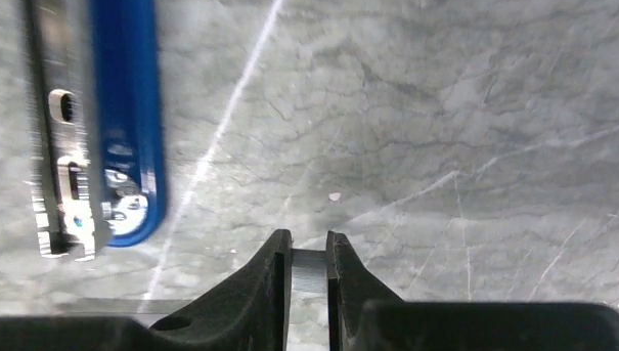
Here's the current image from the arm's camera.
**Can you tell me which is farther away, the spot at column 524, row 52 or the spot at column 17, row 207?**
spot at column 17, row 207

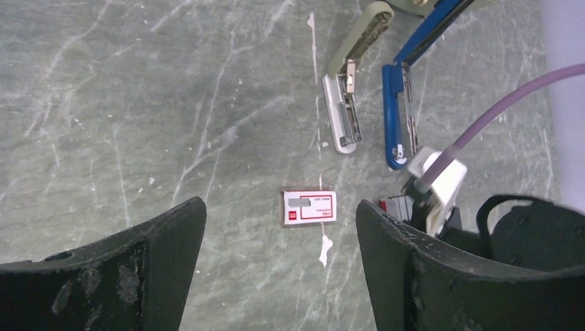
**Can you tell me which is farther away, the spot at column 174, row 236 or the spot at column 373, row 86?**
spot at column 373, row 86

